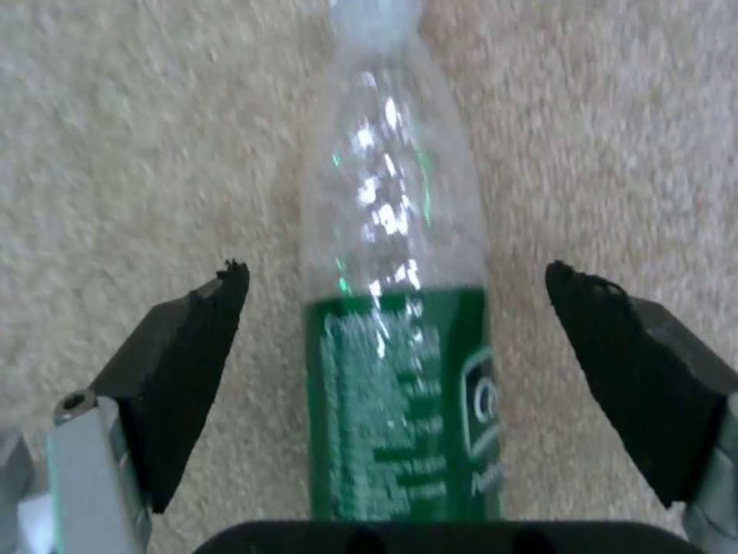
Prompt: Say the depth of the point at 231,467. (in cm)
Response: 15.3 centimetres.

Prompt: Say the depth of the bottle near 400,308. (in cm)
Response: 10.6 centimetres.

Prompt: Say the depth of the point at 617,34. (in cm)
Response: 15.6 centimetres.

Prompt: Say the depth of the point at 290,206. (in cm)
Response: 15.4 centimetres.

Prompt: Say the depth of the point at 54,275. (in cm)
Response: 15.4 centimetres.

Prompt: Say the depth of the point at 673,443. (in cm)
Response: 7.8 centimetres.

Prompt: Report the depth value at the point at 129,78. (in cm)
Response: 15.4 centimetres.

